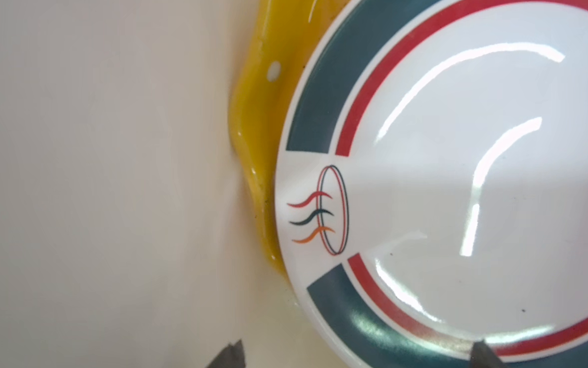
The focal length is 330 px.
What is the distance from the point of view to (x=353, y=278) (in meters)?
0.139

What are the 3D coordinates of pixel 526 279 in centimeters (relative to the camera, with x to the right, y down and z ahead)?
(9.7, 3.8, 12.6)

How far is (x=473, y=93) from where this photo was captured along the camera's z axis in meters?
0.113

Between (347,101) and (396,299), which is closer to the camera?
(347,101)

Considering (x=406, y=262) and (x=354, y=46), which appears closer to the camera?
(x=354, y=46)

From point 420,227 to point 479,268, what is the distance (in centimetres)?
3.0

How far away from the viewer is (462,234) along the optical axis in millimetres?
128

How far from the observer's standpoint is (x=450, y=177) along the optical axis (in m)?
0.123

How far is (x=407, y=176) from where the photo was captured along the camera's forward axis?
4.97 inches

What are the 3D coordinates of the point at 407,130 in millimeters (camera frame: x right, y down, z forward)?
(44, -19, 122)

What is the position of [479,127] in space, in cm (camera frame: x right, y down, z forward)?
(7.0, -2.0, 11.5)

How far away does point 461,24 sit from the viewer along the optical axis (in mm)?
106

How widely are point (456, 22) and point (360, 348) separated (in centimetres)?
12.6

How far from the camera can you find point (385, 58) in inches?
4.42

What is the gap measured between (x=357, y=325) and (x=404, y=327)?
0.021m

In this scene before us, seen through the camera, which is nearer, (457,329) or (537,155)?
(537,155)

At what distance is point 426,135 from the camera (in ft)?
0.395

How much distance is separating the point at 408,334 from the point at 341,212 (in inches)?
2.33

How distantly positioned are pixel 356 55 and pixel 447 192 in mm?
61

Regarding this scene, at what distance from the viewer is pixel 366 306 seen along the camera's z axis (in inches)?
5.56
